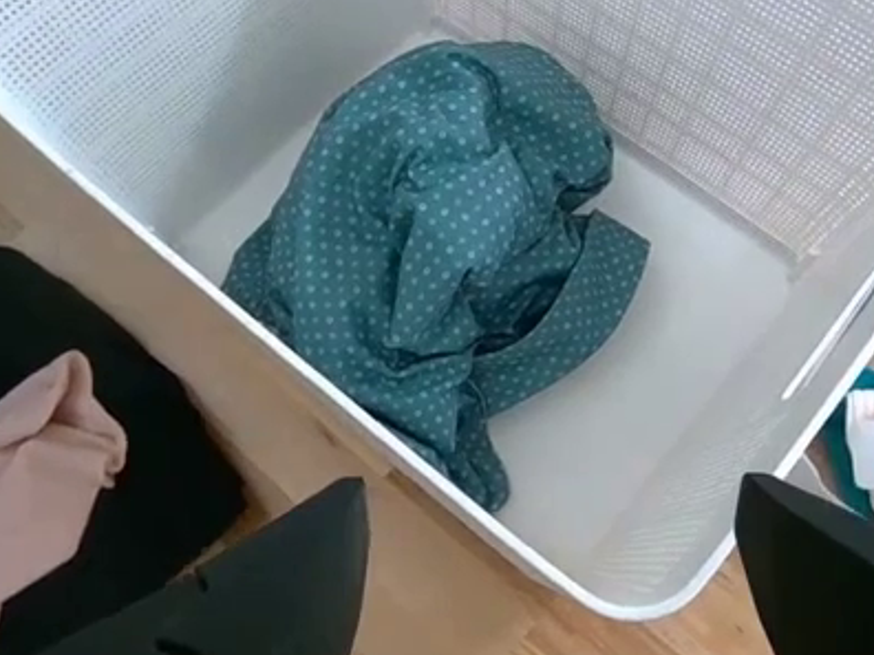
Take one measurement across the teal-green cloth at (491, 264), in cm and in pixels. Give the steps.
Real span ≈ 18.9 cm
Edges: (308, 148), (606, 338)
Span in the image = √((606 - 308)² + (338 - 148)²) = 353 px
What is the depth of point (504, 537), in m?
0.196
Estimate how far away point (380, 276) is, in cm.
36.5
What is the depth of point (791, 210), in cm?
43.4
